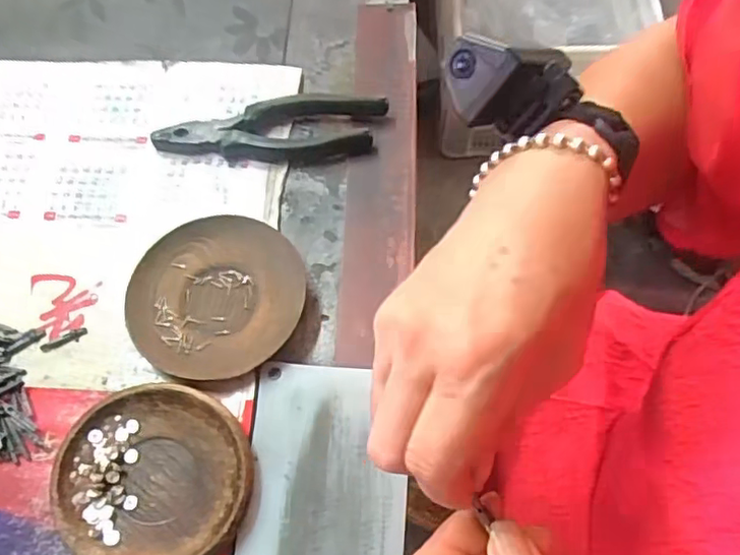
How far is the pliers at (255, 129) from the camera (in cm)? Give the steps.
Edges: (151, 135), (372, 135)
Physical size across the view ~ 16.3 cm
Size in pixels = 372 - 151 = 221 px
Focal length ~ 620 px
Depth = focal length * physical size / size in pixels = 620 * 16.3 / 221 = 45.7 cm
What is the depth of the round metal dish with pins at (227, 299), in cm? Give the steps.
Edges: (125, 299), (306, 299)
Physical size across the view ~ 11.9 cm
Size in pixels = 306 - 125 = 181 px
Depth = focal length * physical size / size in pixels = 620 * 11.9 / 181 = 40.8 cm
